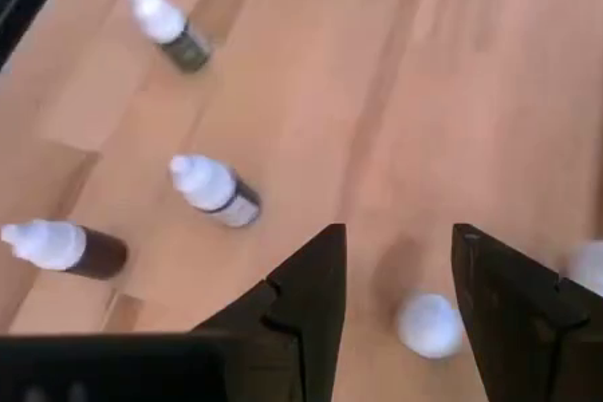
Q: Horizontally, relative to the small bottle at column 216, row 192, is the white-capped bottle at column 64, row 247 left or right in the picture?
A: left
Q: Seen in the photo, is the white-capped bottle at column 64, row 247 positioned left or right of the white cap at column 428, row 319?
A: left
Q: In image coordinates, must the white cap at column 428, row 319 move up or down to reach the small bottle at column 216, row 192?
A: up
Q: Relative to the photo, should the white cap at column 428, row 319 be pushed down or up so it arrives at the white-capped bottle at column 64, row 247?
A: up
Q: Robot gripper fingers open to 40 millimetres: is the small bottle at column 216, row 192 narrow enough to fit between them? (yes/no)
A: yes
